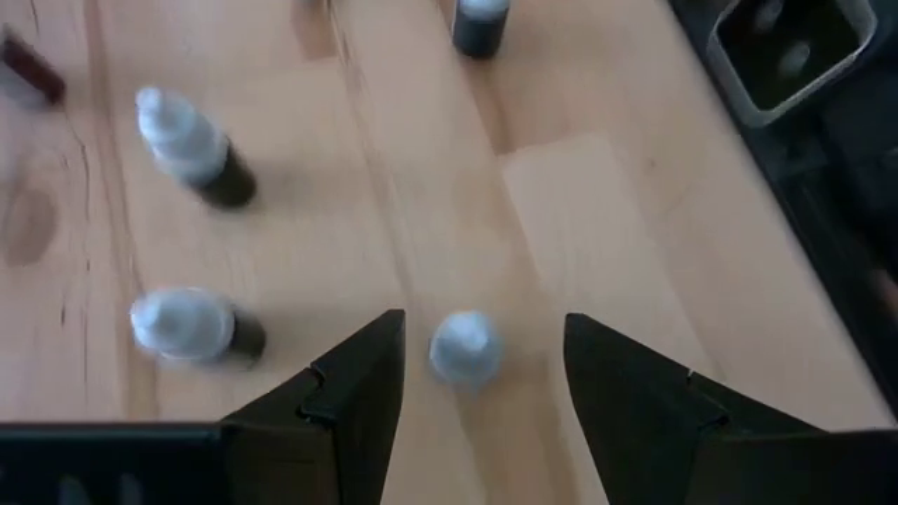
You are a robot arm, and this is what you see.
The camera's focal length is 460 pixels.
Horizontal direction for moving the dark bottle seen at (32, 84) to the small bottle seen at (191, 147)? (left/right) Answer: Right
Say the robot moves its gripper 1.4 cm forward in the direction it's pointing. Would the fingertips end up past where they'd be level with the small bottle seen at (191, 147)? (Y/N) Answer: N
